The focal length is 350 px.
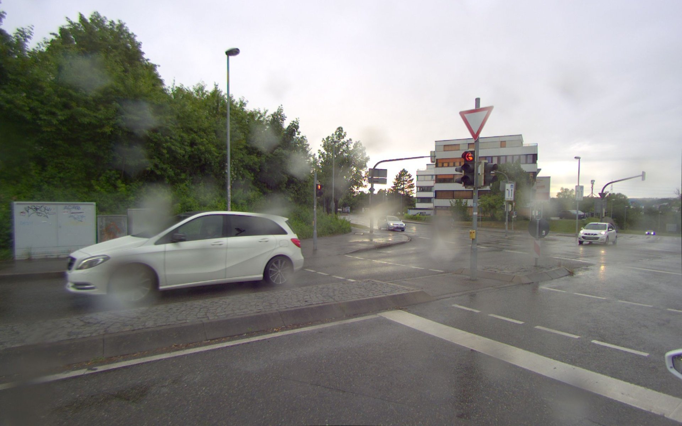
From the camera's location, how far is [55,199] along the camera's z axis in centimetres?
996

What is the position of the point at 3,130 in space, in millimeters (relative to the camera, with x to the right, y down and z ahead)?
(-11418, -2753, 11721)

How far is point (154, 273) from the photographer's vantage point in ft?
19.7

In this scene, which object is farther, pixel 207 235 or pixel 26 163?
pixel 26 163

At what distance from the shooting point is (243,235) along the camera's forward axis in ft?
23.2

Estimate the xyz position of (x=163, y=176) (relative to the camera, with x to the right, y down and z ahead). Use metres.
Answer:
(-7.80, -1.60, 15.16)

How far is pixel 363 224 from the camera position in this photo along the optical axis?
120 feet

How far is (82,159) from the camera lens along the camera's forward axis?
13055mm

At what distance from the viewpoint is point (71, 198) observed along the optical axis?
39.1 ft

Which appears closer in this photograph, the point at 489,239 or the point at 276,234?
the point at 276,234

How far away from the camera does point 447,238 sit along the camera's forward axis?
23.0 meters

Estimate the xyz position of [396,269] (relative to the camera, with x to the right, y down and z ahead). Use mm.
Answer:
(1413, 1408, 9407)

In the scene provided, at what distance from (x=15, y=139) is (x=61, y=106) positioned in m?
1.77

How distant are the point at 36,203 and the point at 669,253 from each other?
24691 mm

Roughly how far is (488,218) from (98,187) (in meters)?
56.9

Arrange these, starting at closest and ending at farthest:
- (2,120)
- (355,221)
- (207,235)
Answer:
(207,235), (2,120), (355,221)

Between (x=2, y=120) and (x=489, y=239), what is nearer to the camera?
(x=489, y=239)

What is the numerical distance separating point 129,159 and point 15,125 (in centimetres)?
344

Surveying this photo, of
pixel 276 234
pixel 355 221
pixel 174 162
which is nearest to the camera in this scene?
pixel 276 234

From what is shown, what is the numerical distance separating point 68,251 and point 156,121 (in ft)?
21.2

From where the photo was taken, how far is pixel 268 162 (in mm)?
22298

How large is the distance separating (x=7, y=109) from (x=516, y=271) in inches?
627

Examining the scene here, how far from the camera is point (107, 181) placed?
45.1ft
